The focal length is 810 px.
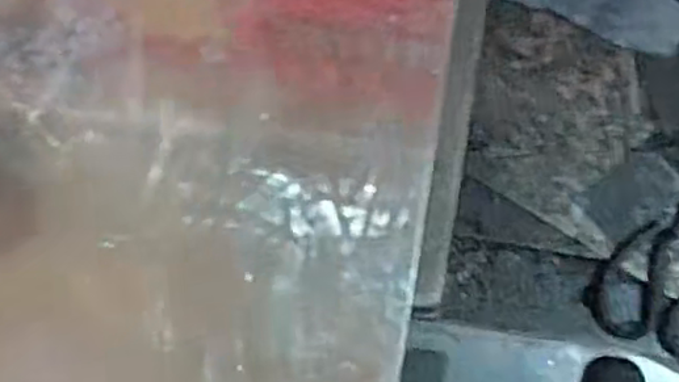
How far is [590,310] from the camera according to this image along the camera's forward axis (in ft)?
2.067

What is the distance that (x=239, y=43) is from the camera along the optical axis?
1.933 ft

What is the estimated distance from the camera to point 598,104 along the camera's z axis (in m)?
0.648

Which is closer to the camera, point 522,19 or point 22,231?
point 22,231

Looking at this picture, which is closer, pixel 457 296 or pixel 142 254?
pixel 142 254

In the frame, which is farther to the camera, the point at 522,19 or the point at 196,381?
the point at 522,19

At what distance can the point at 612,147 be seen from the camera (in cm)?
64.0

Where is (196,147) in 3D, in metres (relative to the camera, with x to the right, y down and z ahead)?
(-0.101, -0.031, 0.577)

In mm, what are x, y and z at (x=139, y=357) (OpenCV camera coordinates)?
(-139, 117, 570)

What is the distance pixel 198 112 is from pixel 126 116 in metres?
0.053

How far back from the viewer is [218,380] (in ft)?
1.846

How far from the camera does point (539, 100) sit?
2.139 feet

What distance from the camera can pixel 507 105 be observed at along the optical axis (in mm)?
652

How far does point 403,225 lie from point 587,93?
0.206 meters

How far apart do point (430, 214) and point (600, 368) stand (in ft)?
2.739

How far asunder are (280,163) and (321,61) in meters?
0.082

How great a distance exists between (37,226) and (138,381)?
0.432 feet

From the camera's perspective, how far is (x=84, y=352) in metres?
0.574

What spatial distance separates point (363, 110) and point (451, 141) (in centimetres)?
6.7

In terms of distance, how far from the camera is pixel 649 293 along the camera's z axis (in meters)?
0.622

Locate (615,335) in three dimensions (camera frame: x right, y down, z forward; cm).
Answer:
(21.6, 11.3, 62.7)
